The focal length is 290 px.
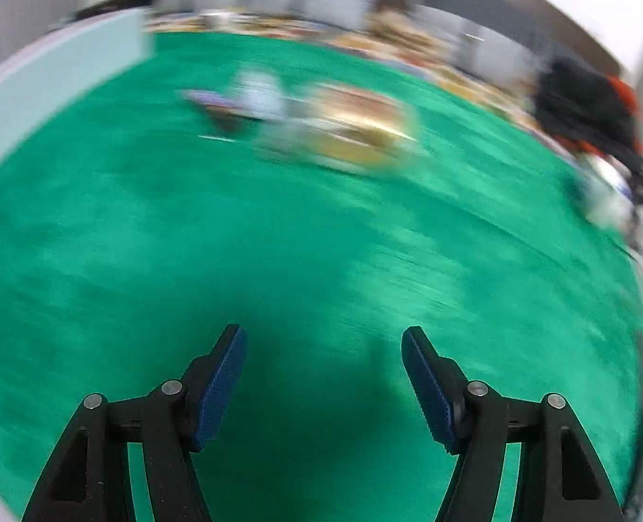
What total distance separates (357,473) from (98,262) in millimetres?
174

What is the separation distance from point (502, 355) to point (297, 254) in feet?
0.453

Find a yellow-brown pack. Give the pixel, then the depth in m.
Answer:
(358, 128), 0.197 m

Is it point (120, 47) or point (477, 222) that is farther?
point (120, 47)

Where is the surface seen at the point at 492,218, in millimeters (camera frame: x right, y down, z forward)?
(146, -36, 214)

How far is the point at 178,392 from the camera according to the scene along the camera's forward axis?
2.60 inches

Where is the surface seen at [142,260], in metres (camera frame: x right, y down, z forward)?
(-0.099, 0.000, 0.138)

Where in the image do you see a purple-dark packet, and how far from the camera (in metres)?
(213, 104), 0.235 metres

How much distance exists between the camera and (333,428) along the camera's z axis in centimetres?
11.2

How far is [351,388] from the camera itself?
0.123 metres

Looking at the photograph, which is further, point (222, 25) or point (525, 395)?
point (222, 25)

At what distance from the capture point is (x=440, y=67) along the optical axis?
0.778 meters

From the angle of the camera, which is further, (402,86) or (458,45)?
(458,45)

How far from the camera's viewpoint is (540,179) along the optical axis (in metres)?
0.294

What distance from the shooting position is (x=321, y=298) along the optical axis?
14.7 cm

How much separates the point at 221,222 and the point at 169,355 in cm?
8.2

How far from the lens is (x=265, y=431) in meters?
0.106

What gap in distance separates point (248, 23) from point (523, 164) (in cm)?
97.2

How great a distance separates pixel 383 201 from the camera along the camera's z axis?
0.643 ft
